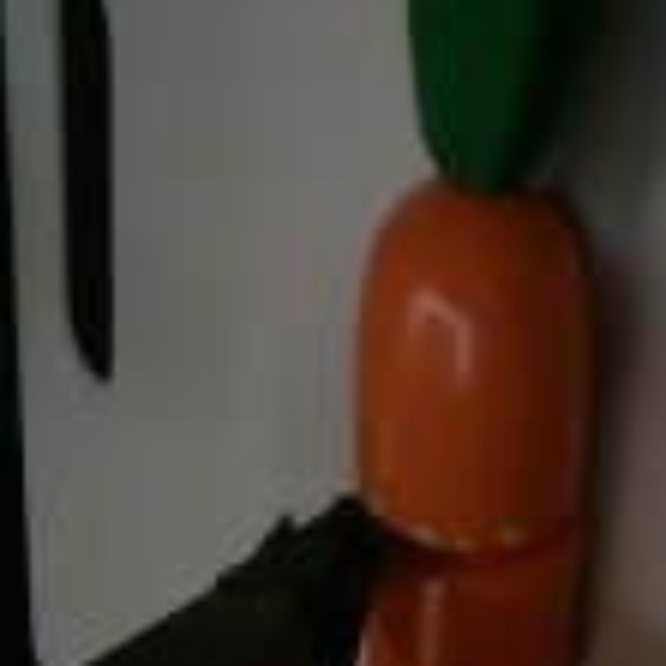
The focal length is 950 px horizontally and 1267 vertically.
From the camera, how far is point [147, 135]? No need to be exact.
Approx. 23 cm
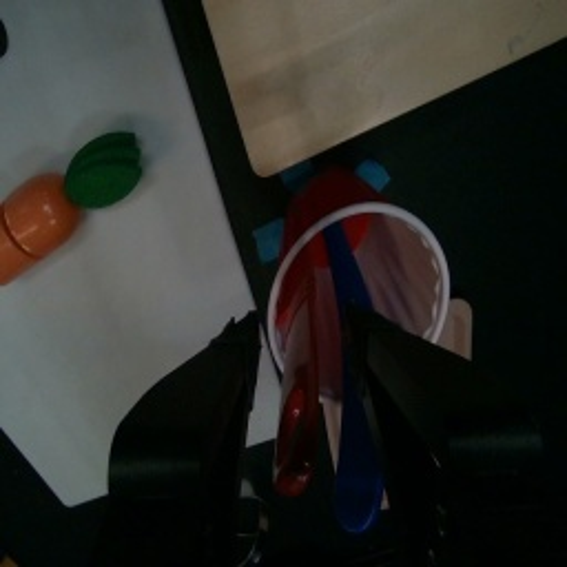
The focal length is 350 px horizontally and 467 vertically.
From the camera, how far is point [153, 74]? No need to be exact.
Approx. 23 cm
